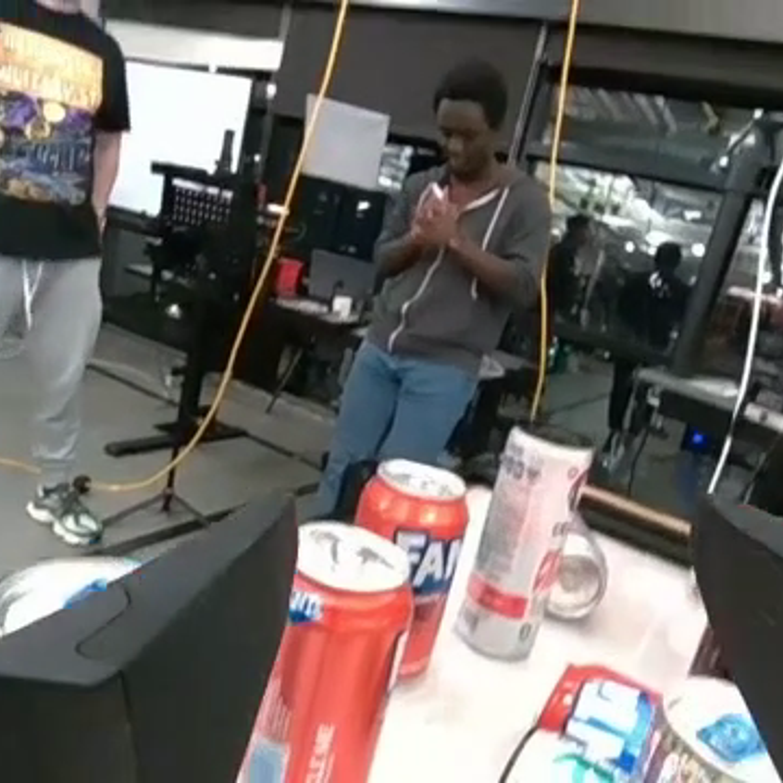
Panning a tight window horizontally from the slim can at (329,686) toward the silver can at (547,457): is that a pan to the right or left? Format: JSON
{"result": "right"}
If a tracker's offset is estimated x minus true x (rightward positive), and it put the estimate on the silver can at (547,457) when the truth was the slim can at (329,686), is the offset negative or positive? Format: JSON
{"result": "positive"}
